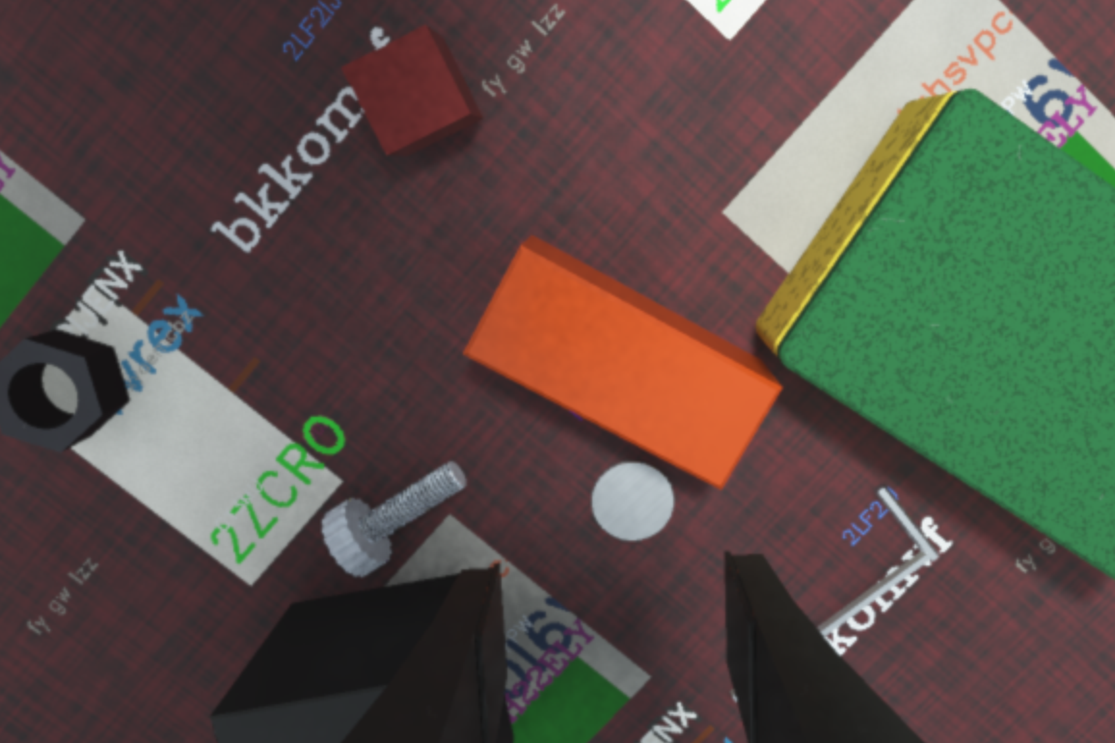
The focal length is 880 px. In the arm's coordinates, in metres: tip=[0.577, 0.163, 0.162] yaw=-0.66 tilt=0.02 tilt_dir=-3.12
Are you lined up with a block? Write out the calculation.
Block: at (624, 361)
Going straight down, the gripper lands at: (613, 428)
Offset right in the image ~ 0.003 m
Offset up in the image ~ 0.016 m
Image right, in the arm's axes = (cos(yaw), sin(yaw)) = (cos(-0.66), sin(-0.66)) = (0.790, -0.613)
Image up, in the arm's axes = (-sin(yaw), cos(yaw)) = (0.613, 0.790)
Move = offset right * image right + offset up * image up = 0.003 * (0.790, -0.613) + 0.016 * (0.613, 0.790) = (0.012, 0.011) m
Goal = tip + move = (0.577, 0.163) + (0.012, 0.011) = (0.589, 0.174) m
Length of the move = sqrt(0.012**2 + 0.011**2) = 0.016 m
Lined up (within 0.02 m)? 0.016 < 0.02, so yes
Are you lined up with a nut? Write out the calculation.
Nut: at (31, 400)
Going straight down, the gripper lands at: (613, 428)
Offset right in the image ~ -0.150 m
Offset up in the image ~ 0.007 m
Image right, in the arm's axes = (cos(yaw), sin(yaw)) = (cos(-0.66), sin(-0.66)) = (0.790, -0.613)
Image up, in the arm's axes = (-sin(yaw), cos(yaw)) = (0.613, 0.790)
Move = offset right * image right + offset up * image up = -0.150 * (0.790, -0.613) + 0.007 * (0.613, 0.790) = (-0.114, 0.097) m
Goal = tip + move = (0.577, 0.163) + (-0.114, 0.097) = (0.463, 0.260) m
Length of the move = sqrt((-0.114)**2 + 0.097**2) = 0.150 m
Lined up (within 0.02 m)? 0.150 >= 0.02, so no
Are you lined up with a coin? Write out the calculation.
Coin: at (631, 500)
Going straight down, the gripper lands at: (613, 428)
Offset right in the image ~ 0.003 m
Offset up in the image ~ -0.029 m
Image right, in the arm's axes = (cos(yaw), sin(yaw)) = (cos(-0.66), sin(-0.66)) = (0.790, -0.613)
Image up, in the arm's axes = (-sin(yaw), cos(yaw)) = (0.613, 0.790)
Move = offset right * image right + offset up * image up = 0.003 * (0.790, -0.613) + (-0.029) * (0.613, 0.790) = (-0.015, -0.025) m
Goal = tip + move = (0.577, 0.163) + (-0.015, -0.025) = (0.562, 0.138) m
Length of the move = sqrt((-0.015)**2 + (-0.025)**2) = 0.029 m
Lined up (within 0.02 m)? 0.029 >= 0.02, so no
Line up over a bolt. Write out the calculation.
Bolt: at (369, 527)
Going straight down, the gripper lands at: (613, 428)
Offset right in the image ~ -0.064 m
Offset up in the image ~ -0.029 m
Image right, in the arm's axes = (cos(yaw), sin(yaw)) = (cos(-0.66), sin(-0.66)) = (0.790, -0.613)
Image up, in the arm's axes = (-sin(yaw), cos(yaw)) = (0.613, 0.790)
Move = offset right * image right + offset up * image up = -0.064 * (0.790, -0.613) + (-0.029) * (0.613, 0.790) = (-0.068, 0.016) m
Goal = tip + move = (0.577, 0.163) + (-0.068, 0.016) = (0.509, 0.179) m
Length of the move = sqrt((-0.068)**2 + 0.016**2) = 0.070 m
Already lined up (within 0.02 m)? 0.070 >= 0.02, so no
